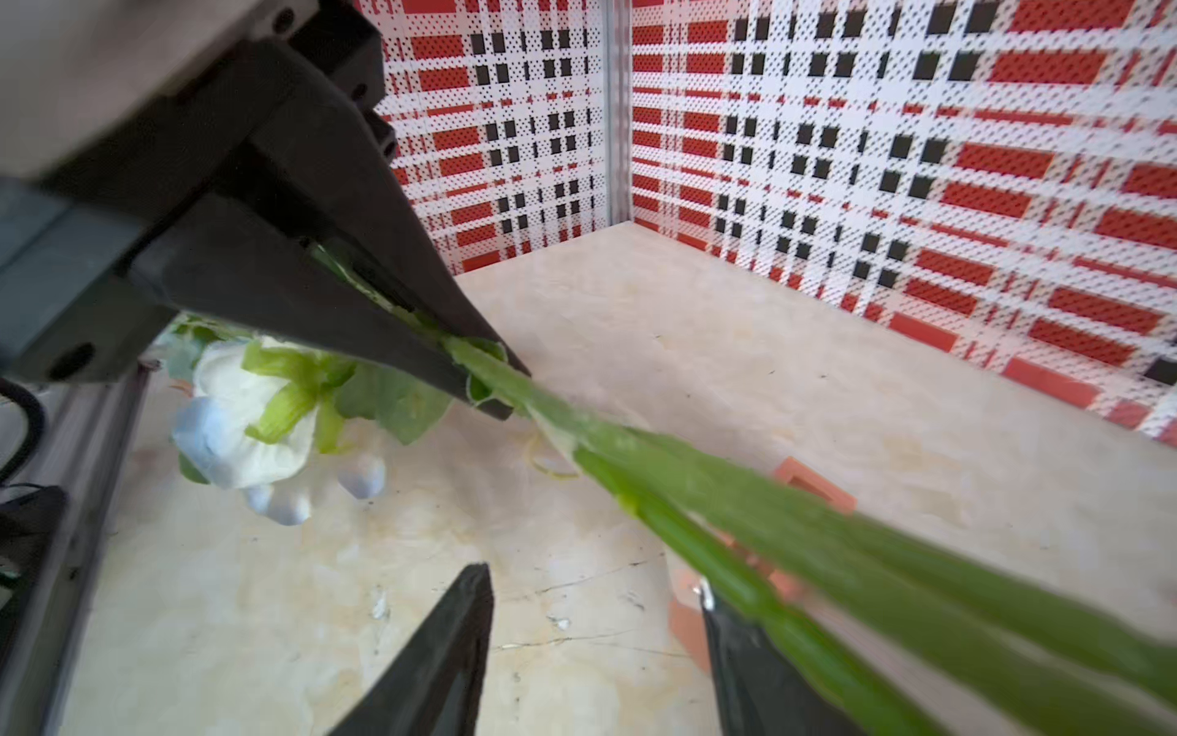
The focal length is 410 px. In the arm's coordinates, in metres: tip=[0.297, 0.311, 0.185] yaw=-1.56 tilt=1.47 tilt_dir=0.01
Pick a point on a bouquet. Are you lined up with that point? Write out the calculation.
Bouquet: pixel (243, 413)
Going straight down, the gripper lands at: (595, 597)
Gap right in the picture ~ -0.125 m
Gap up in the picture ~ 0.059 m
Picture right, in the arm's axes = (cos(yaw), sin(yaw)) = (cos(-1.56), sin(-1.56)) = (0.011, -1.000)
Picture up, in the arm's axes = (-sin(yaw), cos(yaw)) = (1.000, 0.011)
Move = gap right * picture right + gap up * picture up = -0.125 * (0.011, -1.000) + 0.059 * (1.000, 0.011) = (0.058, 0.126) m
Target = tip + move = (0.297, 0.311) + (0.058, 0.126) = (0.355, 0.437) m
Distance to move = sqrt(0.058**2 + 0.126**2) = 0.139 m
Lined up (within 0.02 m)? 0.139 >= 0.02, so no
